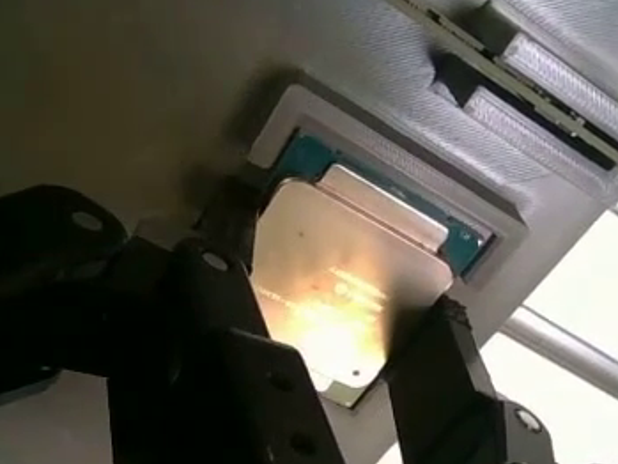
Operator: Find the distance between the spot at pixel x=301, y=319 and the camera. Give it in centimetres. Leave out the unit.
Robot: 14
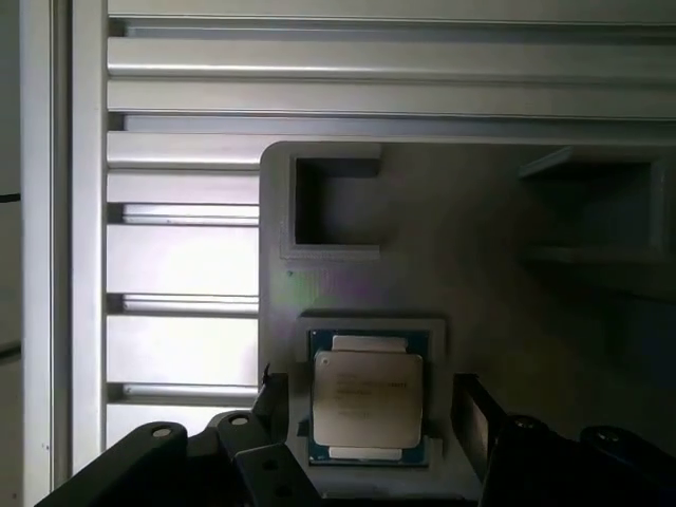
Operator: Find the distance between the spot at pixel x=54, y=269 and the camera. Give it in centimetres. Leave out the unit.
Robot: 18
